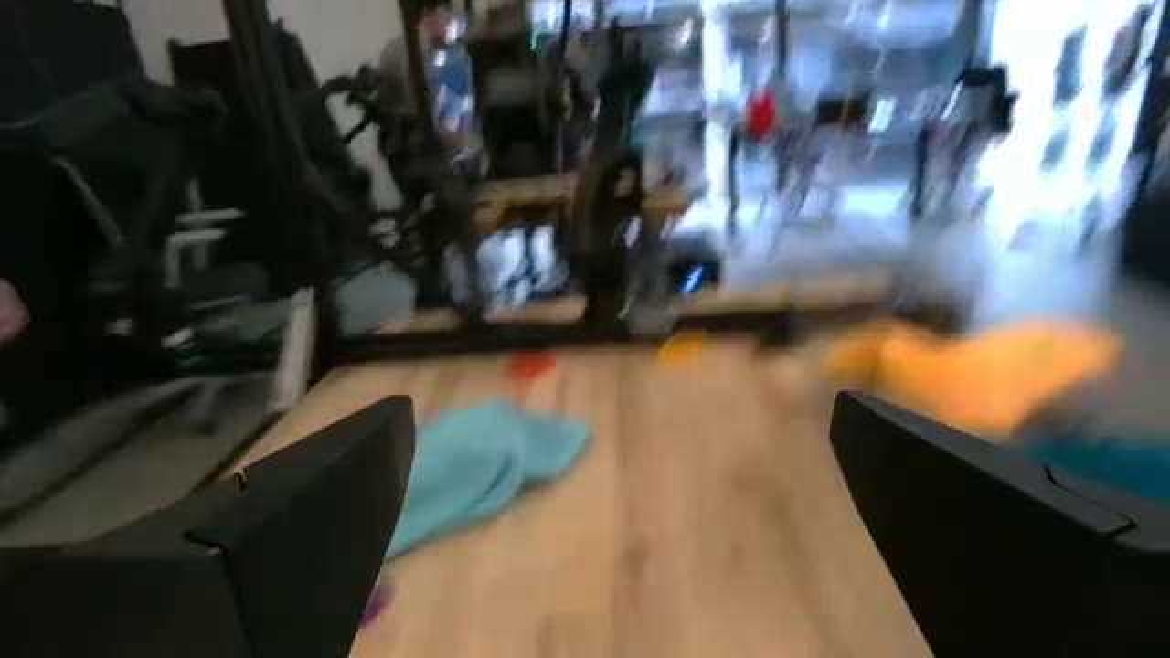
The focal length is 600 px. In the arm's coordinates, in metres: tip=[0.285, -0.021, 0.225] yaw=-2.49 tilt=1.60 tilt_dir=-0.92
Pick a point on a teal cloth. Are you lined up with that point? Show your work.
Teal cloth: at (494, 448)
Going straight down, the gripper lands: below the image
Error right in the image ≈ -0.103 m
Error up in the image ≈ 0.319 m
Image right, in the arm's axes = (cos(yaw), sin(yaw)) = (cos(-2.49), sin(-2.49)) = (-0.795, -0.606)
Image up, in the arm's axes = (-sin(yaw), cos(yaw)) = (0.606, -0.795)
Move = error right × image right + error up × image up = -0.103 × (-0.795, -0.606) + 0.319 × (0.606, -0.795) = (0.275, -0.191) m
New position = tip + move = (0.285, -0.021) + (0.275, -0.191) = (0.560, -0.212) m
Distance to move = √(0.275² + (-0.191)²) = 0.335 m
Lined up (within 0.02 m)? 0.335 ≥ 0.02, so no
